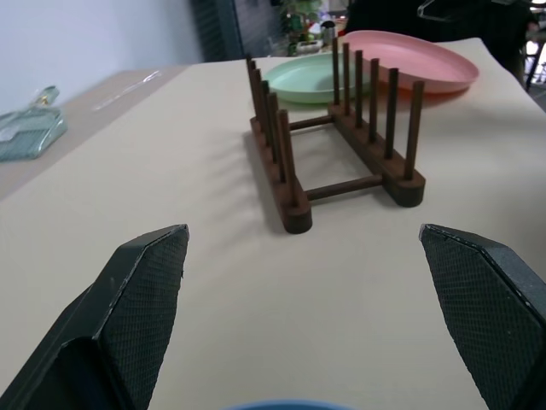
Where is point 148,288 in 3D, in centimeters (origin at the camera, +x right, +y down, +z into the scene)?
(-2.7, 1.8, 7.5)

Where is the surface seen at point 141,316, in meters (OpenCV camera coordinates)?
(-0.028, 0.023, 0.071)

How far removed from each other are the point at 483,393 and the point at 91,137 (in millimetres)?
544

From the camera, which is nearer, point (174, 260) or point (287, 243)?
point (174, 260)

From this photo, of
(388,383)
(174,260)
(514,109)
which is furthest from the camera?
(514,109)

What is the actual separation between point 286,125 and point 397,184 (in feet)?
0.339

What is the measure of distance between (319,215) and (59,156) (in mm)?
384

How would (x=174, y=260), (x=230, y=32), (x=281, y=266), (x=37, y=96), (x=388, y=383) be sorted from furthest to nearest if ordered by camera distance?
(x=230, y=32)
(x=37, y=96)
(x=281, y=266)
(x=388, y=383)
(x=174, y=260)

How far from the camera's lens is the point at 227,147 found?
0.396 meters

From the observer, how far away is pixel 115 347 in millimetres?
61

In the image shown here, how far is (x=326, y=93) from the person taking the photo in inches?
17.87

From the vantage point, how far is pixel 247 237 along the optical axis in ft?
0.860

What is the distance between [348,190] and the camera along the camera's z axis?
11.19 inches

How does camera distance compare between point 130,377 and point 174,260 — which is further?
point 174,260

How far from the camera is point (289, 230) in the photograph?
0.845 feet

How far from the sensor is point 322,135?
0.393 meters

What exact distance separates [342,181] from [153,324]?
0.835ft

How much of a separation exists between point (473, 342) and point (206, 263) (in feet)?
0.628

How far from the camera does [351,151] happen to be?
35.3 centimetres

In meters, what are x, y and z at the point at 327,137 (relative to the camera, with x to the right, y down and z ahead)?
(0.063, -0.081, 0.385)

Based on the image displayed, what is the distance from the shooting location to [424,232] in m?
0.099

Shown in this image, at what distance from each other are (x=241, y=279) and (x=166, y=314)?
14.5 centimetres

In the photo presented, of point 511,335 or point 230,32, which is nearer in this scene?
point 511,335
